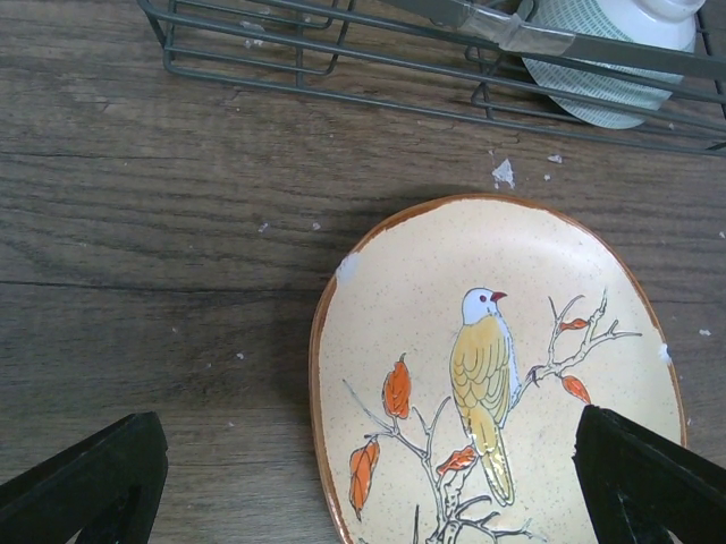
Prompt: Let me know if the cream plate seen at (517,322) or the rack seen at (354,67) is nearer to the fingertips.
Response: The cream plate.

